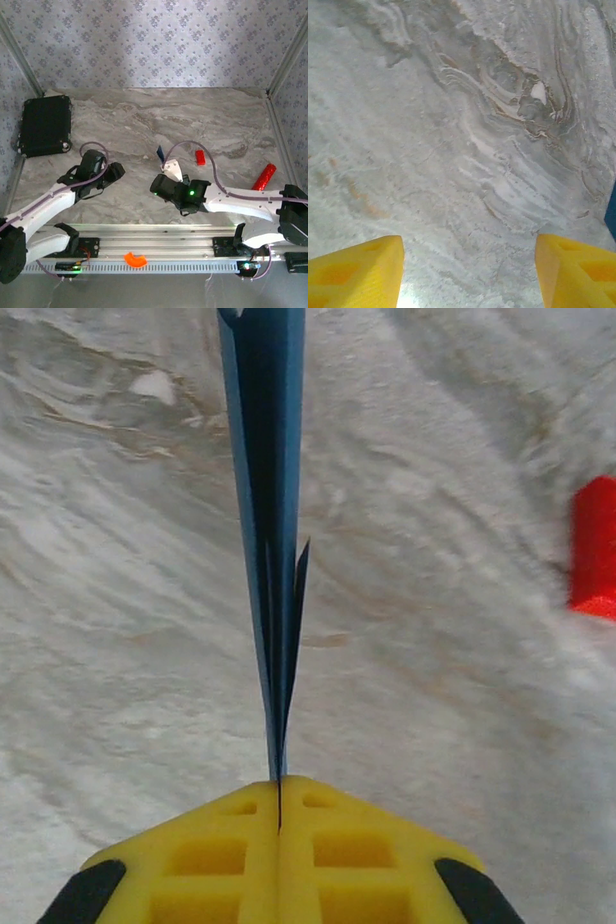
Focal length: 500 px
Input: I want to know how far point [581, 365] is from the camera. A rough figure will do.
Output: 29 cm.
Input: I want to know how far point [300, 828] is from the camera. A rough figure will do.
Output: 7 cm.
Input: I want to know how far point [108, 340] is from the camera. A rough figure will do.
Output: 24 cm.
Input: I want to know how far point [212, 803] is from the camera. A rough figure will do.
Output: 8 cm.
